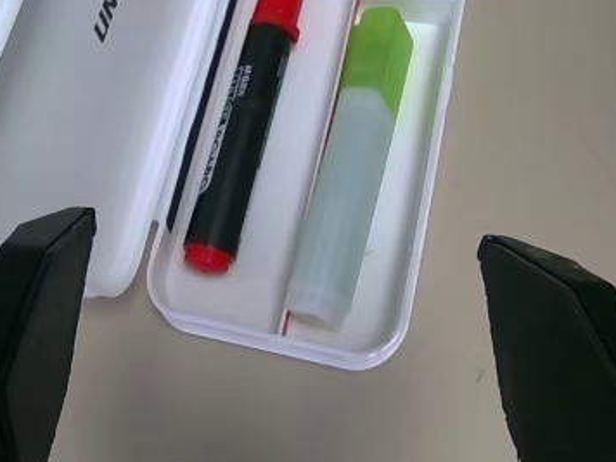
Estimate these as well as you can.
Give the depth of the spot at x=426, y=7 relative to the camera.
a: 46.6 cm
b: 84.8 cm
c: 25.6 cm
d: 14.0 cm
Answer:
c
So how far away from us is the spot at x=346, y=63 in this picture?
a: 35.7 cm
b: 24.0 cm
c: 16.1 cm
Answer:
b
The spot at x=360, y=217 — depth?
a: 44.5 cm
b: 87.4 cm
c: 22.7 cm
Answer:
c
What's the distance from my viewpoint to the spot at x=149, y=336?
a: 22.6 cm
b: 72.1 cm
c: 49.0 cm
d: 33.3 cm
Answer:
a
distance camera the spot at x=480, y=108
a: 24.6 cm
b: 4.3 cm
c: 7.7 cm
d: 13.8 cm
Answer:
a
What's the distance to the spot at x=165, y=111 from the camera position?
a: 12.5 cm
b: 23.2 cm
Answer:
b
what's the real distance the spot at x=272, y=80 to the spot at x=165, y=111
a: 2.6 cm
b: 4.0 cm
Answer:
b
